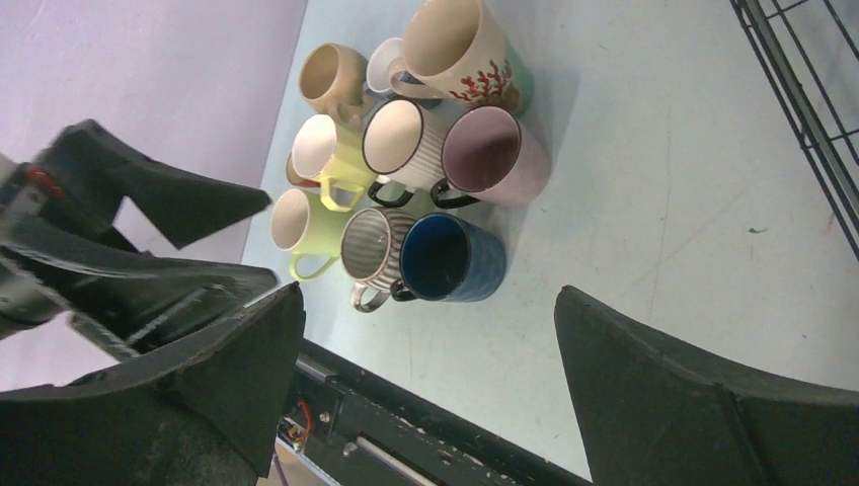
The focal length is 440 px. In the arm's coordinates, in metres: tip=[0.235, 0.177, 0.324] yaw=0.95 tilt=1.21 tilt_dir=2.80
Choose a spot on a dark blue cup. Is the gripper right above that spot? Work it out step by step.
Dark blue cup: at (452, 255)
Where the gripper would land: (636, 323)
Offset right in the picture ≈ -0.184 m
Offset up in the picture ≈ 0.080 m
Picture right, in the arm's axes = (cos(yaw), sin(yaw)) = (cos(0.95), sin(0.95)) = (0.582, 0.813)
Picture up, in the arm's axes = (-sin(yaw), cos(yaw)) = (-0.813, 0.582)
Move = offset right × picture right + offset up × picture up = -0.184 × (0.582, 0.813) + 0.080 × (-0.813, 0.582) = (-0.172, -0.103) m
Target = tip + move = (0.235, 0.177) + (-0.172, -0.103) = (0.063, 0.074) m
Distance to move = √((-0.172)² + (-0.103)²) = 0.200 m
Lined up (within 0.02 m)? 0.200 ≥ 0.02, so no
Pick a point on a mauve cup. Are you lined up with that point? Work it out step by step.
Mauve cup: at (487, 162)
Where the gripper would land: (636, 323)
Offset right in the picture ≈ -0.129 m
Offset up in the picture ≈ 0.177 m
Picture right, in the arm's axes = (cos(yaw), sin(yaw)) = (cos(0.95), sin(0.95)) = (0.582, 0.813)
Picture up, in the arm's axes = (-sin(yaw), cos(yaw)) = (-0.813, 0.582)
Move = offset right × picture right + offset up × picture up = -0.129 × (0.582, 0.813) + 0.177 × (-0.813, 0.582) = (-0.219, -0.002) m
Target = tip + move = (0.235, 0.177) + (-0.219, -0.002) = (0.016, 0.175) m
Distance to move = √((-0.219)² + (-0.002)²) = 0.219 m
Lined up (within 0.02 m)? 0.219 ≥ 0.02, so no
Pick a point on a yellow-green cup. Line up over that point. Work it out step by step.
Yellow-green cup: at (329, 164)
Where the gripper would land: (636, 323)
Offset right in the picture ≈ -0.296 m
Offset up in the picture ≈ 0.189 m
Picture right, in the arm's axes = (cos(yaw), sin(yaw)) = (cos(0.95), sin(0.95)) = (0.582, 0.813)
Picture up, in the arm's axes = (-sin(yaw), cos(yaw)) = (-0.813, 0.582)
Move = offset right × picture right + offset up × picture up = -0.296 × (0.582, 0.813) + 0.189 × (-0.813, 0.582) = (-0.326, -0.131) m
Target = tip + move = (0.235, 0.177) + (-0.326, -0.131) = (-0.091, 0.046) m
Distance to move = √((-0.326)² + (-0.131)²) = 0.351 m
Already lined up (within 0.02 m)? 0.351 ≥ 0.02, so no
